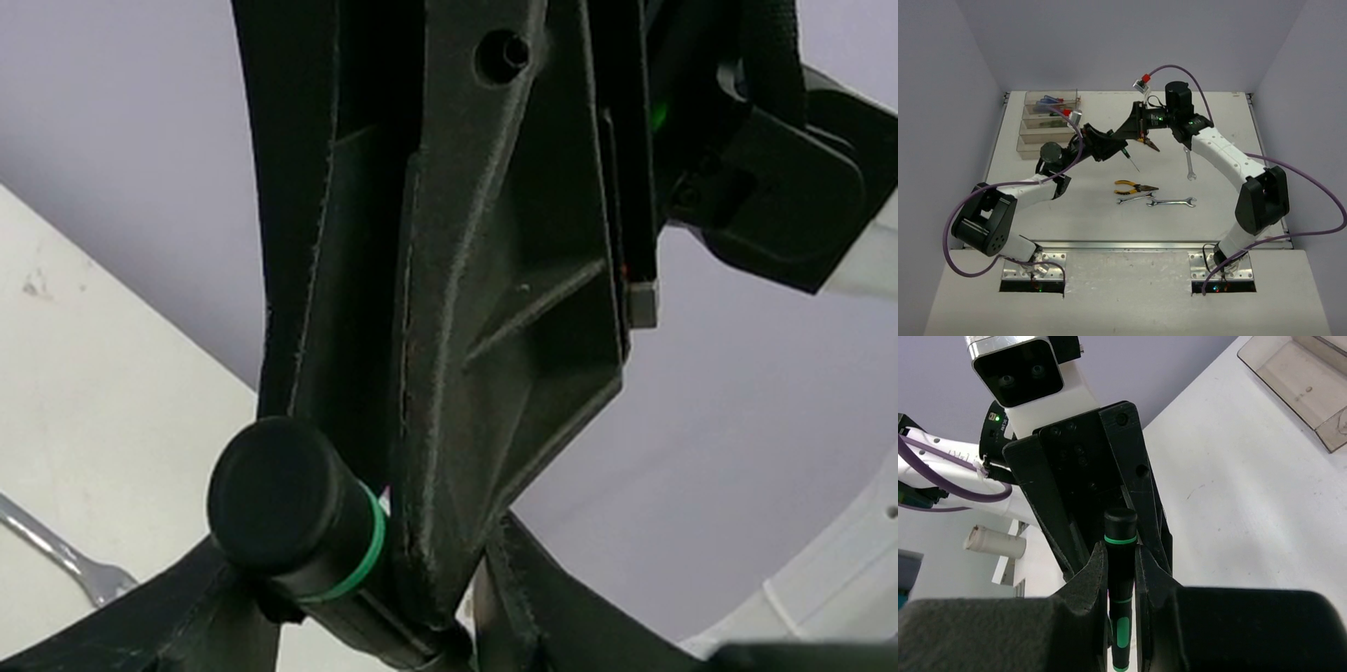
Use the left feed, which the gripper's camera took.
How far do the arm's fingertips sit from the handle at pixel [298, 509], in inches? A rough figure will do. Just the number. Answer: 2
